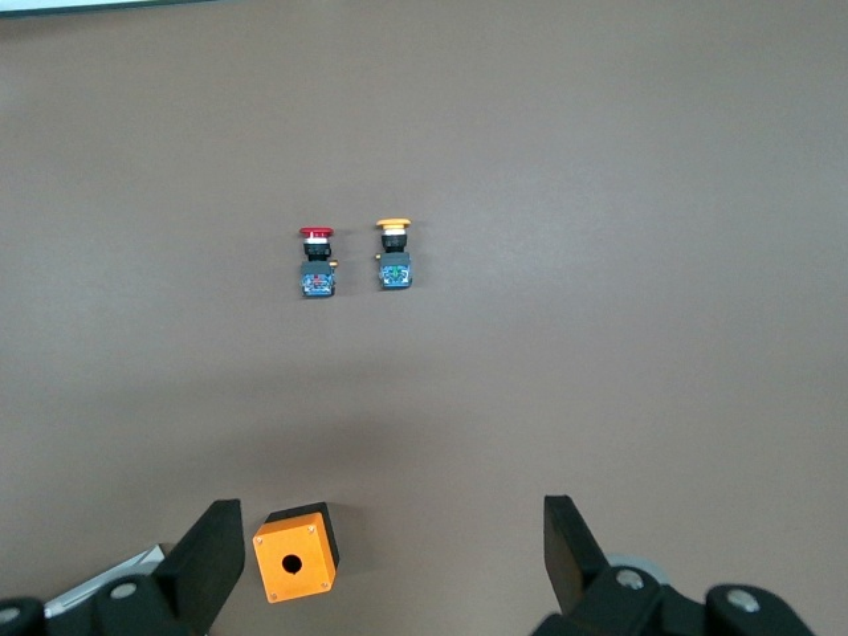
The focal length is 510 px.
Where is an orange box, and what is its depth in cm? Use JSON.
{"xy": [296, 549], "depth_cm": 56.0}
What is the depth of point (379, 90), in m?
0.59
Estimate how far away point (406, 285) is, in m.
0.58
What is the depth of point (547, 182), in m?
0.60
